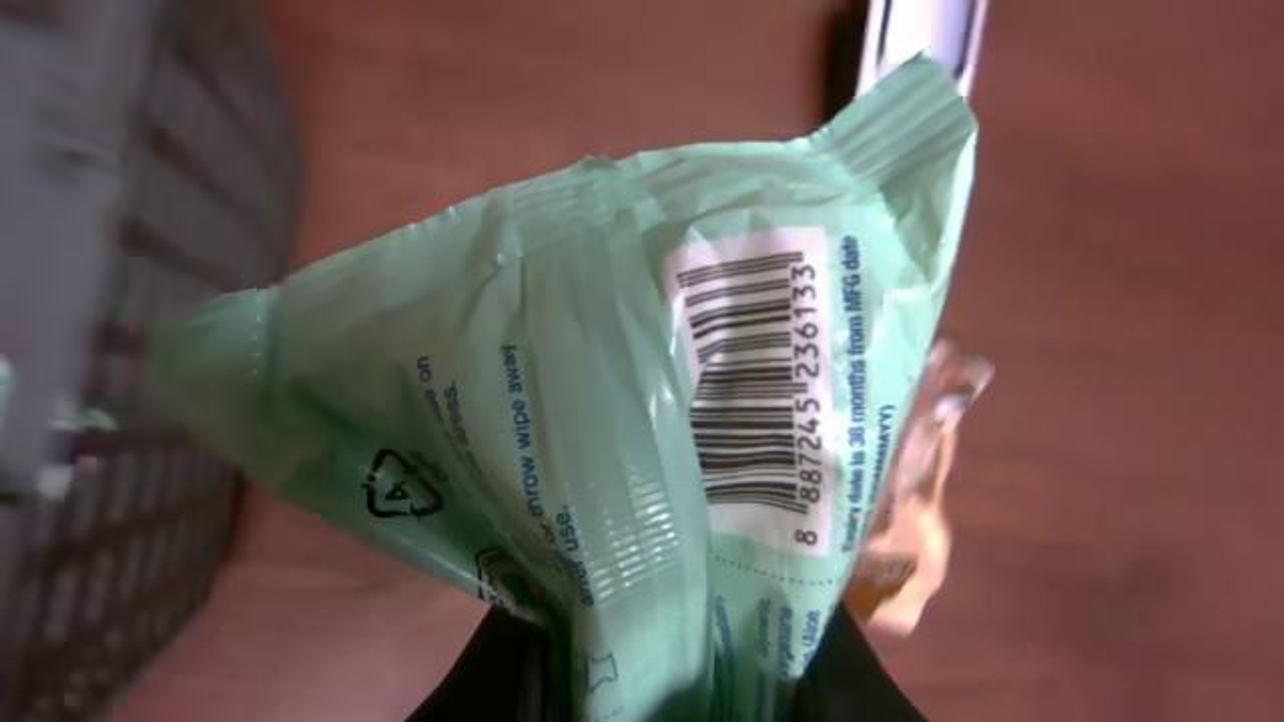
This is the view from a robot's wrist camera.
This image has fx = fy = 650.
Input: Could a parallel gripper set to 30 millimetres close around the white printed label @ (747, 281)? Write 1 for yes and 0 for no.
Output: 1
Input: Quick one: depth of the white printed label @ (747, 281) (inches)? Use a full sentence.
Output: From where the picture was taken, the white printed label @ (747, 281) is about 2.7 inches away.
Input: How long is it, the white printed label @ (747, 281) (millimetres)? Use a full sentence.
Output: In the real world, the longest dimension of the white printed label @ (747, 281) is about 33 millimetres.
